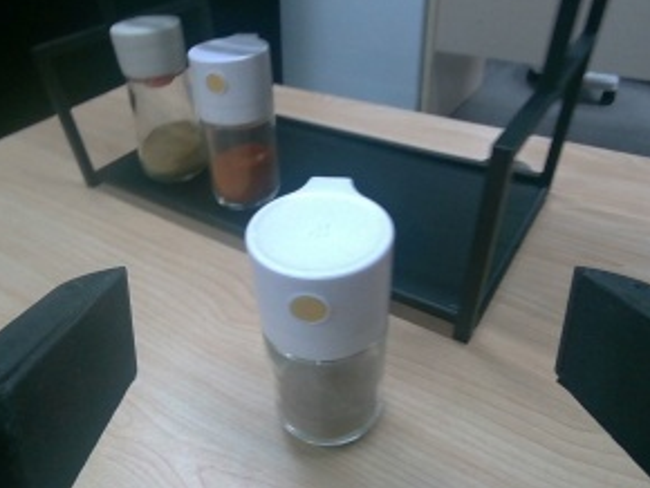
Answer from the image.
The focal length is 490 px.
grip width for the white-lidded jar seen at x=319, y=236: 54 mm
the lid seen at x=144, y=36 camera range: 389 mm
the white-lidded jar seen at x=319, y=236 len: 137 mm
